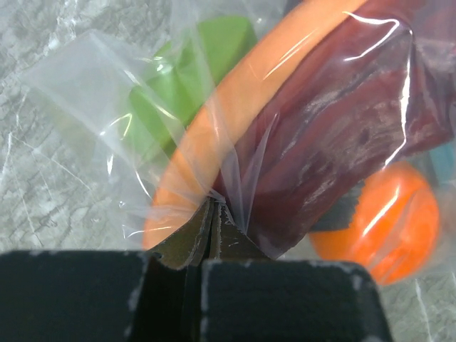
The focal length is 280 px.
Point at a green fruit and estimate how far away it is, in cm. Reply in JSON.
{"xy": [186, 75], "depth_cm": 19.5}
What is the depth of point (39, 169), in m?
0.206
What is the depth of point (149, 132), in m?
0.203
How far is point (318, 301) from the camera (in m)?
0.030
